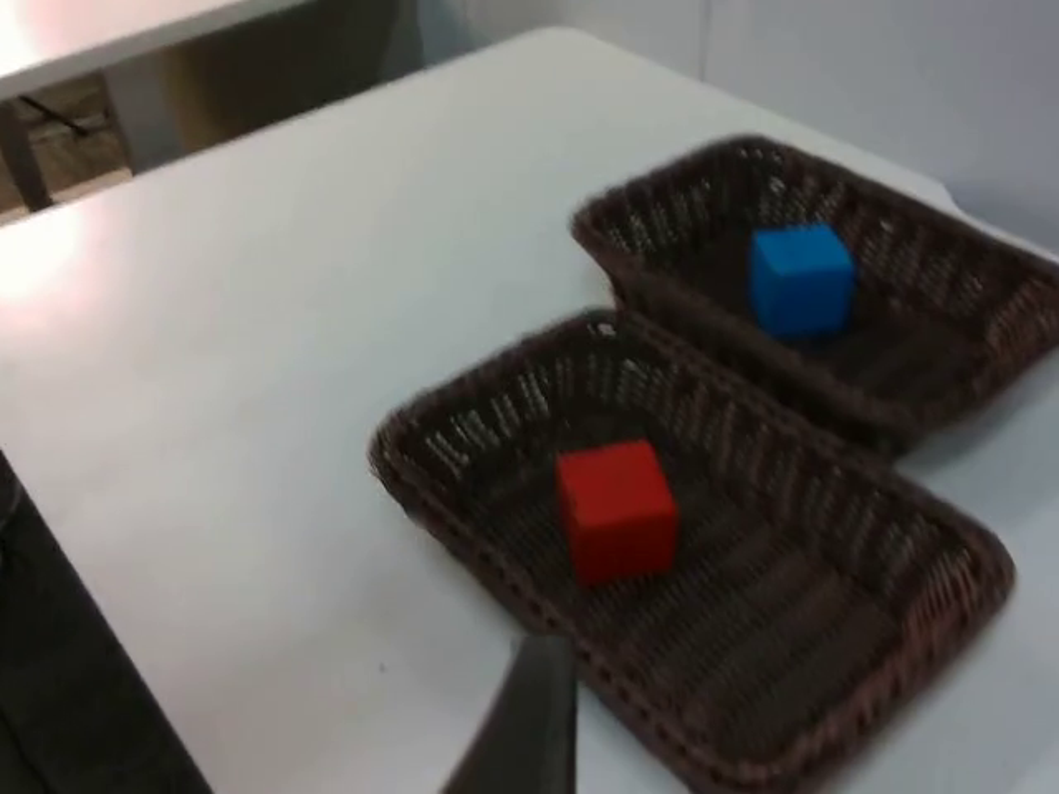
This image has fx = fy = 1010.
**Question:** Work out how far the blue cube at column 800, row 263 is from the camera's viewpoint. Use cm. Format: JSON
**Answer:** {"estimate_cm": 62.6}

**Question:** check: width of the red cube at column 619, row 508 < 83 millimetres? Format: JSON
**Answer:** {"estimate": true}

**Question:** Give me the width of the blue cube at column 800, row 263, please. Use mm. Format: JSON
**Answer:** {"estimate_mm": 66}

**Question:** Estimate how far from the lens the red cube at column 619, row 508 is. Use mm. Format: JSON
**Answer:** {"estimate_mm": 494}

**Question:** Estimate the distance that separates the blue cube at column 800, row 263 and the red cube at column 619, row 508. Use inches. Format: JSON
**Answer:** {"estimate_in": 9.0}

